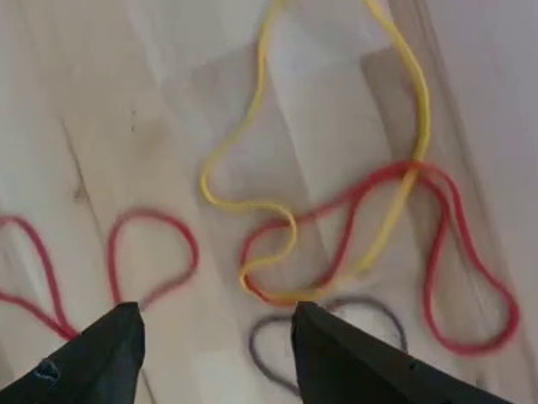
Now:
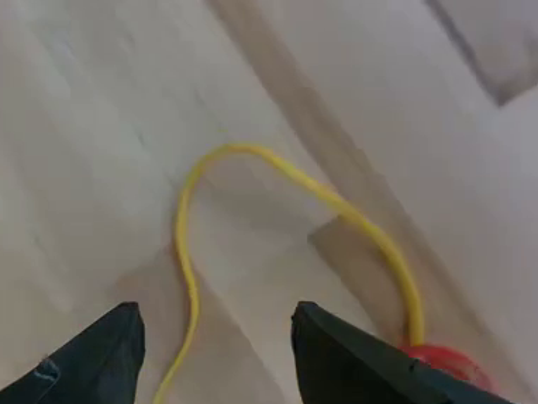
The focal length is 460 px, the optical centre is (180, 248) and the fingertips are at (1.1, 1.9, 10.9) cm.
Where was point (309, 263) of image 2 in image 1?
[352, 80]
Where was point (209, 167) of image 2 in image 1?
out of view
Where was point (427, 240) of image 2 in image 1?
[451, 81]
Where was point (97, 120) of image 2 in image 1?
out of view
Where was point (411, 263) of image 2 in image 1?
[432, 97]
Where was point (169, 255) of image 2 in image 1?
[251, 49]
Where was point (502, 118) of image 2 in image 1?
out of view
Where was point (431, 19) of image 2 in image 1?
out of view
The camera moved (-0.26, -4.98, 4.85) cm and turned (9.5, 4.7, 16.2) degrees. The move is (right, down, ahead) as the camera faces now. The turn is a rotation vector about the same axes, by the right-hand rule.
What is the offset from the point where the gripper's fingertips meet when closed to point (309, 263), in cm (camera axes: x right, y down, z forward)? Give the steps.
In image 1: (352, 80)
Lens distortion: small
Without the rotation = (352, 80) rotated by (-9.5, -4.7, -16.2) degrees = (264, 131)
Shift in y = 131 - 263 = -132 px
Pixels from centre = 131 - 248 = -117 px
Depth = (focal length * move down - pixels from centre * move ahead) / shift = (460 * (-4.98) - (-117) * 4.85) / (-132) = (-2290.8 - (-567.45)) / (-132) = -1723.35 / (-132) = 13.1 cm
Right of the camera = (x - centre x) * depth / focal length = (309 - 180) * 13.1 / 460 = 3.7 cm
Down from the camera = (y - centre y) * depth / focal length = (263 - 248) * 13.1 / 460 = 0.4 cm
From the fingertips = (right, down, depth) - fingertips = (3.7, 0.4, 13.1) - (1.1, 1.9, 10.9) = (2.6, -1.5, 2.2) cm
Between the fingers? no
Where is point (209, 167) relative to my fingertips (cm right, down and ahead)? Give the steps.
In image 1: out of view, so can't triangulate
Depth ≈ 12.9 cm
Right of the camera = (x - centre x) * depth / focal length = (209 - 180) * 12.9 / 460 = 0.8 cm
Down from the camera = (y - centre y) * depth / focal length = (167 - 248) * 12.9 / 460 = -2.3 cm
From the fingertips = (right, down, depth) - fingertips = (0.8, -2.3, 12.9) - (1.1, 1.9, 10.9) = (-0.3, -4.2, 2.0) cm
Between the fingers? no
